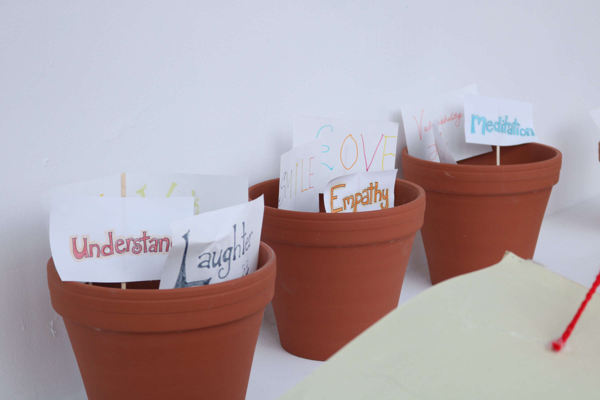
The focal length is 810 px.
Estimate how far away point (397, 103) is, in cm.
93.8
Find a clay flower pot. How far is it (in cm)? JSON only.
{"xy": [338, 267], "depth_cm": 69.6}
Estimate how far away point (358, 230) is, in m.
0.682
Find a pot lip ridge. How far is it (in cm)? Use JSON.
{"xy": [168, 293], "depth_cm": 54.8}
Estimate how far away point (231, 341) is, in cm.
58.1
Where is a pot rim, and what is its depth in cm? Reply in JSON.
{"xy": [350, 215], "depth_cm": 67.8}
